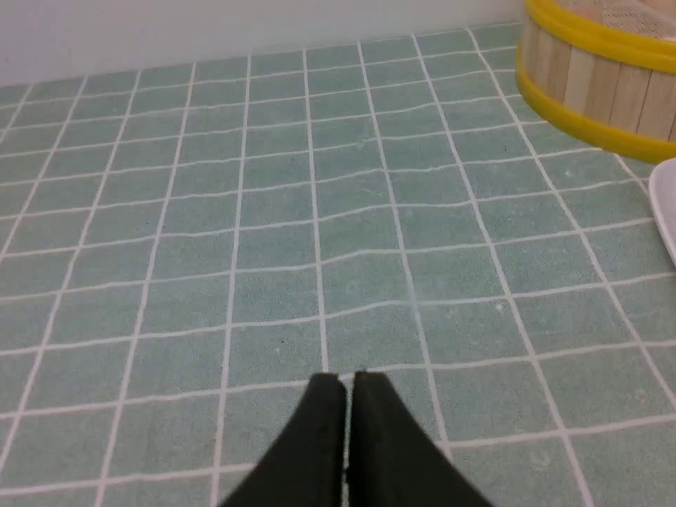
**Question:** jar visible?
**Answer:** No

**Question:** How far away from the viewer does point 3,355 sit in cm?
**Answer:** About 32.3cm

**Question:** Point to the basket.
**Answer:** 627,91

